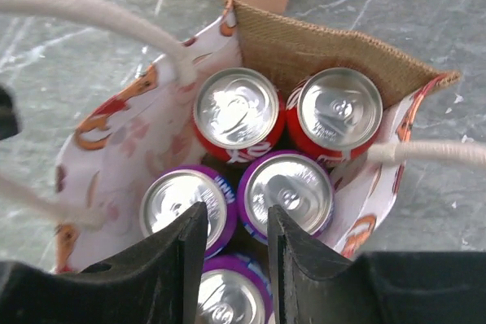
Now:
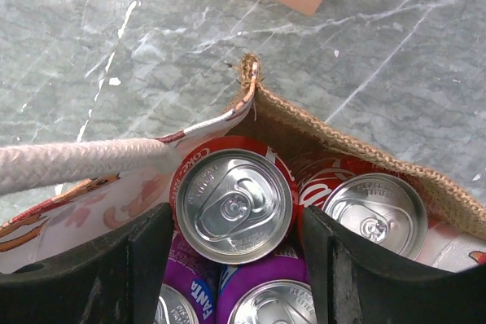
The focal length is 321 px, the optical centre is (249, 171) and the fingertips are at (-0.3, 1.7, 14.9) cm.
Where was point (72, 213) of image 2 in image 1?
[124, 140]
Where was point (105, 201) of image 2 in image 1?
[146, 142]
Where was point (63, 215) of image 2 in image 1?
[119, 137]
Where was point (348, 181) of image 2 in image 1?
[315, 78]
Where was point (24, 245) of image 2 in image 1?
[96, 152]
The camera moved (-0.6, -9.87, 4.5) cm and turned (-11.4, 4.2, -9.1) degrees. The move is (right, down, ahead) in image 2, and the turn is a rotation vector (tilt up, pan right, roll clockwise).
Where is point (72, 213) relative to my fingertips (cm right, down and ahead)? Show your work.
Same point in image 1: (124, 140)
Lens distortion: small
Without the rotation = (124, 140) rotated by (11.4, -4.2, 9.1) degrees = (102, 48)
Parallax in y = 48 - 213 = -165 px
Pixels from centre = 48 - 171 = -123 px
Depth = (focal length × move down - pixels from centre × move ahead) / parallax = (321 × (-9.87) - (-123) × 4.5) / (-165) = (-3168.27 - (-553.5)) / (-165) = -2614.77 / (-165) = 15.8 cm
Right of the camera = (x - centre x) × depth / focal length = (72 - 249) × 15.8 / 321 = -8.7 cm
Down from the camera = (y - centre y) × depth / focal length = (213 - 171) × 15.8 / 321 = 2.1 cm
From the fingertips = (right, down, depth) - fingertips = (-8.7, 2.1, 15.8) - (-0.3, 1.7, 14.9) = (-8.4, 0.4, 0.9) cm
Between the fingers? no
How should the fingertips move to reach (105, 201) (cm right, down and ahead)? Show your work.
Same point in image 1: (146, 142)
Lens distortion: small
Without the rotation = (146, 142) rotated by (11.4, -4.2, 9.1) degrees = (126, 55)
Parallax in y = 55 - 201 = -146 px
Pixels from centre = 55 - 171 = -116 px
Depth = (focal length × move down - pixels from centre × move ahead) / parallax = (321 × (-9.87) - (-116) × 4.5) / (-146) = (-3168.27 - (-522)) / (-146) = -2646.27 / (-146) = 18.1 cm
Right of the camera = (x - centre x) × depth / focal length = (105 - 249) × 18.1 / 321 = -8.1 cm
Down from the camera = (y - centre y) × depth / focal length = (201 - 171) × 18.1 / 321 = 1.7 cm
From the fingertips = (right, down, depth) - fingertips = (-8.1, 1.7, 18.1) - (-0.3, 1.7, 14.9) = (-7.8, 0.0, 3.2) cm
Between the fingers? no
